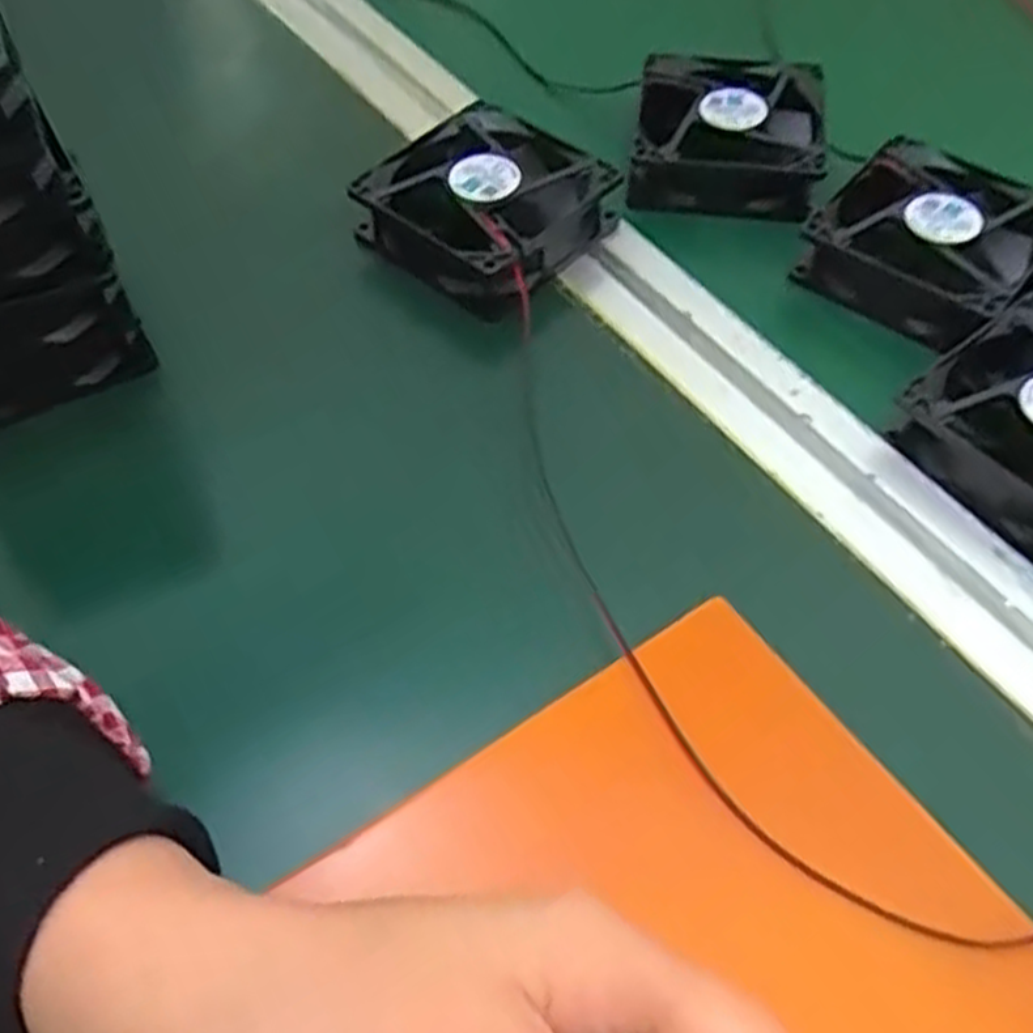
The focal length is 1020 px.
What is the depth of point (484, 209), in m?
0.40
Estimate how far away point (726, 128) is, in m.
0.43
